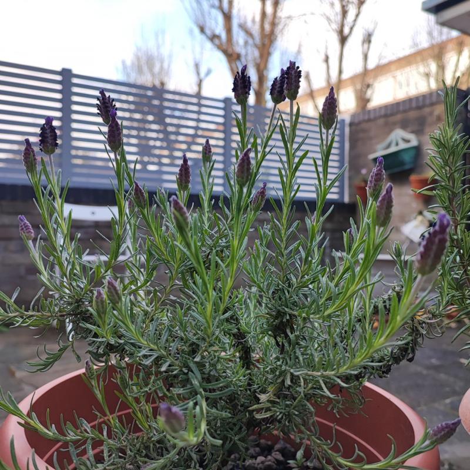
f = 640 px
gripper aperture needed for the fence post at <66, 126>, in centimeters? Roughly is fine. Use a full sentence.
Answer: To fit around the fence post at <66, 126>, the fingers should spread 6 centimeters.
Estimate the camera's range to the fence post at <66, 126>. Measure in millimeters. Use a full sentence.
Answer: From the viewpoint of this photo, the fence post at <66, 126> is 4510 millimeters away.
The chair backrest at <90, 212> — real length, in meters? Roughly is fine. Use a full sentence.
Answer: The true length of the chair backrest at <90, 212>, not its pixel size, is 0.34 meters.
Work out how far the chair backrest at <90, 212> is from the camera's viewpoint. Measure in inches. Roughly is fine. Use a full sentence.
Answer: In this image, the depth of the chair backrest at <90, 212> is roughly 157 inches.
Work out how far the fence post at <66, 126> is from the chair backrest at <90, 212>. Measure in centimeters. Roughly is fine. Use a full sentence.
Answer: The straight-line distance between the fence post at <66, 126> and the chair backrest at <90, 212> is 87 centimeters.
